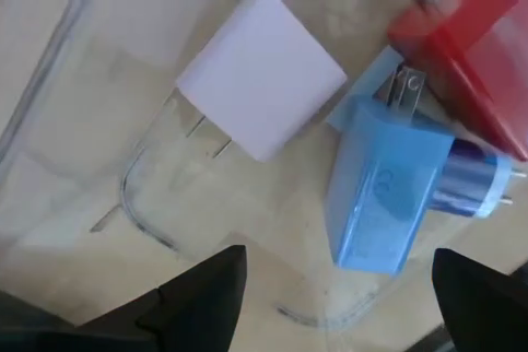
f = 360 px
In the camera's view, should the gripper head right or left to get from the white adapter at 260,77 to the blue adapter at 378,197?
Right
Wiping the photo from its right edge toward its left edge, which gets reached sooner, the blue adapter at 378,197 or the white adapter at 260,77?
The blue adapter
